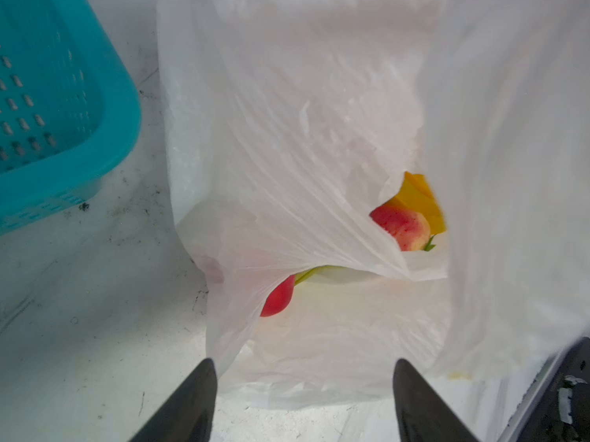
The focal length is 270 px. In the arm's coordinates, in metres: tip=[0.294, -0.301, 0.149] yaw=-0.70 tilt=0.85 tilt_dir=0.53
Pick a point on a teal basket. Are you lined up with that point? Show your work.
Teal basket: pixel (37, 100)
Where the gripper would land if lowered straight down: (244, 346)
Error right in the image ≈ -0.160 m
Error up in the image ≈ 0.158 m
Image right, in the arm's axes = (cos(yaw), sin(yaw)) = (cos(-0.70), sin(-0.70)) = (0.765, -0.644)
Image up, in the arm's axes = (-sin(yaw), cos(yaw)) = (0.644, 0.765)
Move = error right × image right + error up × image up = -0.160 × (0.765, -0.644) + 0.158 × (0.644, 0.765) = (-0.021, 0.224) m
Target = tip + move = (0.294, -0.301) + (-0.021, 0.224) = (0.273, -0.077) m
Distance to move = √((-0.021)² + 0.224²) = 0.225 m
Lined up (within 0.02 m)? 0.225 ≥ 0.02, so no
